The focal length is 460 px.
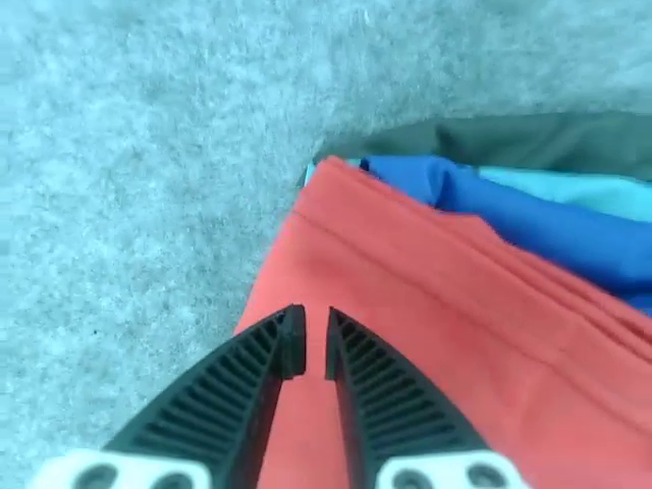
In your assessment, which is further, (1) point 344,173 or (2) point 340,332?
(1) point 344,173

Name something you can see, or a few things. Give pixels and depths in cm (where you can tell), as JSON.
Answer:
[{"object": "blue shirt", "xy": [530, 218], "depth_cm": 13.9}, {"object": "folded red cotton shirt", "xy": [428, 307]}]

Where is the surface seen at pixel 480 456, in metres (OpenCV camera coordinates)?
(0.024, 0.035, 0.077)

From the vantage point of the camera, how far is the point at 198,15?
0.173 meters

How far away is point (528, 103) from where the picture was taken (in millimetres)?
182

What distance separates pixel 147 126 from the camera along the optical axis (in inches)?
6.97

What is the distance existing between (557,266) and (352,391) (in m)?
0.082

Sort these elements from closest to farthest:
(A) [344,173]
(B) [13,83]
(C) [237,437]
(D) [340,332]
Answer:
(C) [237,437] → (D) [340,332] → (A) [344,173] → (B) [13,83]

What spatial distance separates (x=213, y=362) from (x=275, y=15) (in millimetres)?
133

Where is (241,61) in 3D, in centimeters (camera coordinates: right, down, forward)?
(-3.6, -7.0, 17.6)

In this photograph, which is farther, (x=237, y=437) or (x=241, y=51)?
(x=241, y=51)

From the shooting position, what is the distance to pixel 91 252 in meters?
0.182

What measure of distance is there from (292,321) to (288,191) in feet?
0.238

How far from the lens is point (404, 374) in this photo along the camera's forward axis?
102mm

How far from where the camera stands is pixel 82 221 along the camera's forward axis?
0.592 feet

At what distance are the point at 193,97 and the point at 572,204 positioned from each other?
13.9 cm

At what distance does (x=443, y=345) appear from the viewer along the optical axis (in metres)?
0.150

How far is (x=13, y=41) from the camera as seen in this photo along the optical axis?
17.1 centimetres
